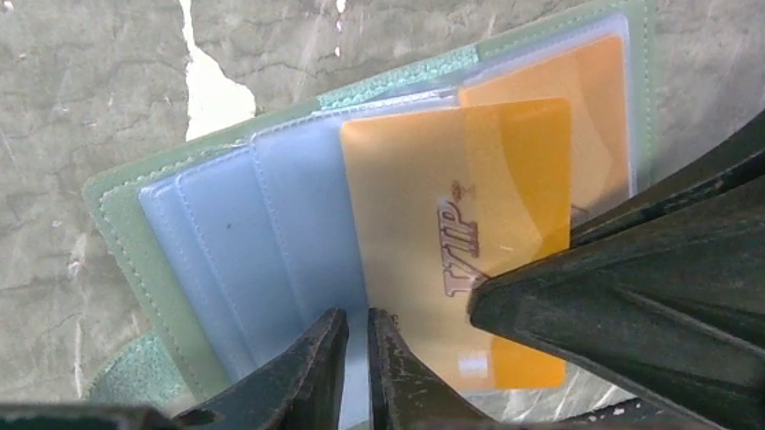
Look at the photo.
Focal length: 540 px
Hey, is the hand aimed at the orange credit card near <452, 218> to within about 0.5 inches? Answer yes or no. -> No.
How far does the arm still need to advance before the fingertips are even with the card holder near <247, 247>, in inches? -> About 0.4 inches.
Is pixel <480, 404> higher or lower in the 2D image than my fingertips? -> Lower.
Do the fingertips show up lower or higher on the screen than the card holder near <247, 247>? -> Lower.
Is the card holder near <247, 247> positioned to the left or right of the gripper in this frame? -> Left.
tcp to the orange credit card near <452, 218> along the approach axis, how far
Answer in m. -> About 0.016 meters.
